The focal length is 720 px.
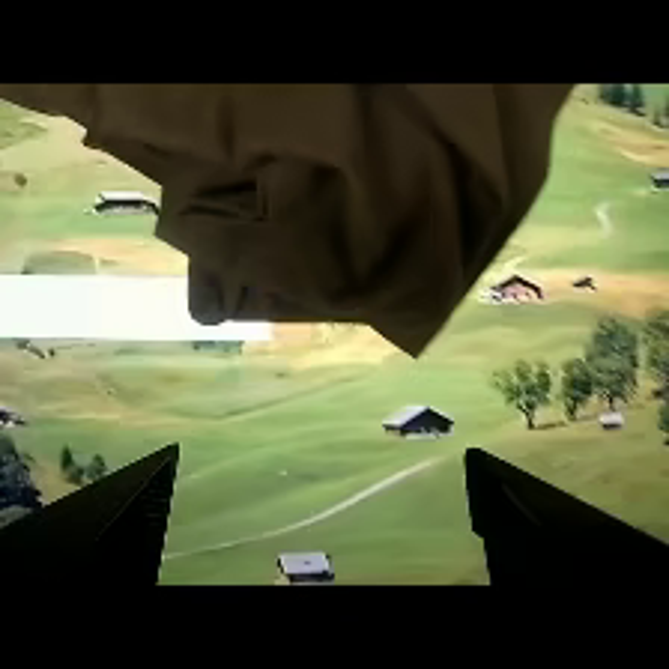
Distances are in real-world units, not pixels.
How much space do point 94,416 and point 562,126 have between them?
0.944 ft

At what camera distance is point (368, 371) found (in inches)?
14.74

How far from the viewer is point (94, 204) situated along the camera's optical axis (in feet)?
1.204

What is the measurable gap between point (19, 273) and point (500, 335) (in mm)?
251

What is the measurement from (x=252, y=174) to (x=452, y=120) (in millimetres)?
97

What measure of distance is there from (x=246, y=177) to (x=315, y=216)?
3.8 cm

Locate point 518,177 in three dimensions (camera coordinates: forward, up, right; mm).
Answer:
(352, 84, 101)

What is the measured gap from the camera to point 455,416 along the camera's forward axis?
37.7 centimetres

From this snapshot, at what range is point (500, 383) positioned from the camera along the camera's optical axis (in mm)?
374

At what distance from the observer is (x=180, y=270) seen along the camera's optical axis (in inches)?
14.47

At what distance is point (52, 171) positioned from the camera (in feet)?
1.221

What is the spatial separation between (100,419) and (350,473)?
138mm

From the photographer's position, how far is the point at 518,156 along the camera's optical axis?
0.348m

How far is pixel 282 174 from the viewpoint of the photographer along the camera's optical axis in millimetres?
337

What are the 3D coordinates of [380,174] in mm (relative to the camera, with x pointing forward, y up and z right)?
(341, 83, 32)

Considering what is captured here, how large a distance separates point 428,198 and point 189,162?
0.379 feet

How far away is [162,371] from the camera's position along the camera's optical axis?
383 mm

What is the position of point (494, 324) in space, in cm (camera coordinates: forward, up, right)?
(37.1, 1.3, 9.4)
